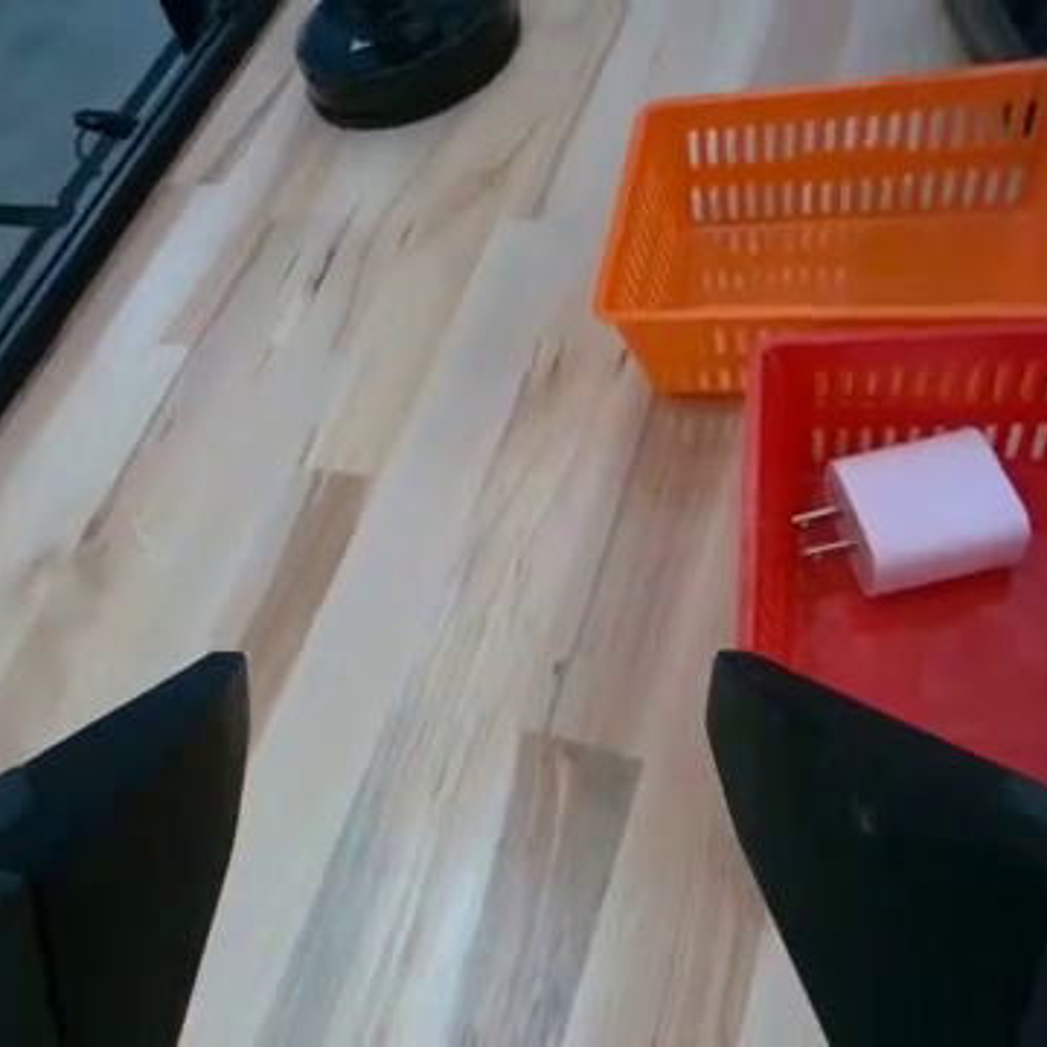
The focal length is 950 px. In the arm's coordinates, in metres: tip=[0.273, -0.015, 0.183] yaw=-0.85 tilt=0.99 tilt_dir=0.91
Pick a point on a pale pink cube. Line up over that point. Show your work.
Pale pink cube: at (923, 507)
Spot straight below the gripper: (632, 987)
Error right in the image ≈ 0.106 m
Error up in the image ≈ 0.121 m
Image right, in the arm's axes = (cos(yaw), sin(yaw)) = (cos(-0.85), sin(-0.85)) = (0.660, -0.751)
Image up, in the arm's axes = (-sin(yaw), cos(yaw)) = (0.751, 0.660)
Move = error right · image right + error up · image up = 0.106 · (0.660, -0.751) + 0.121 · (0.751, 0.660) = (0.161, 0.000) m
New position = tip + move = (0.273, -0.015) + (0.161, 0.000) = (0.434, -0.015) m
Distance to move = √(0.161² + 0.000²) = 0.161 m
Already lined up (within 0.02 m)? 0.161 ≥ 0.02, so no
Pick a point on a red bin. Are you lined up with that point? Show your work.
Red bin: at (975, 623)
Spot straight below the gripper: (632, 987)
Error right in the image ≈ 0.118 m
Error up in the image ≈ 0.095 m
Image right, in the arm's axes = (cos(yaw), sin(yaw)) = (cos(-0.85), sin(-0.85)) = (0.660, -0.751)
Image up, in the arm's axes = (-sin(yaw), cos(yaw)) = (0.751, 0.660)
Move = error right · image right + error up · image up = 0.118 · (0.660, -0.751) + 0.095 · (0.751, 0.660) = (0.149, -0.026) m
New position = tip + move = (0.273, -0.015) + (0.149, -0.026) = (0.422, -0.041) m
Distance to move = √(0.149² + (-0.026)²) = 0.151 m
Lined up (within 0.02 m)? 0.151 ≥ 0.02, so no
